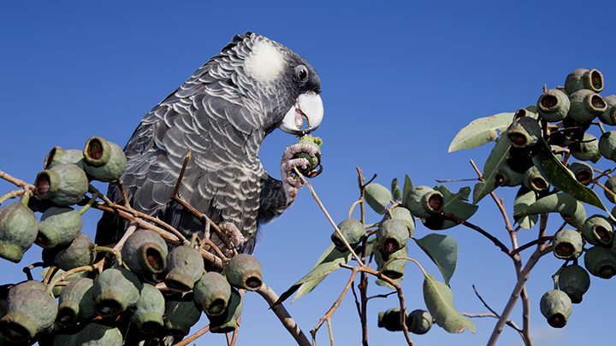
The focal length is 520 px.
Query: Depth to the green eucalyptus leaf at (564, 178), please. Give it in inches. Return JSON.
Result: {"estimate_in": 13.2}
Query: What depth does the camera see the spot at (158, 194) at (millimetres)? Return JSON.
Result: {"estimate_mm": 550}
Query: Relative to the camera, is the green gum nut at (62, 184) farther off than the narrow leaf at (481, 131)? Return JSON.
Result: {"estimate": false}
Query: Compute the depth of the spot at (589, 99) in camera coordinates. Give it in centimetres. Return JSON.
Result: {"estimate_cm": 34.2}
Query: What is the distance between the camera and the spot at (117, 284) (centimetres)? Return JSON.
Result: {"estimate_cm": 29.2}
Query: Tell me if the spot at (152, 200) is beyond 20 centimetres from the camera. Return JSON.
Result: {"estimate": true}
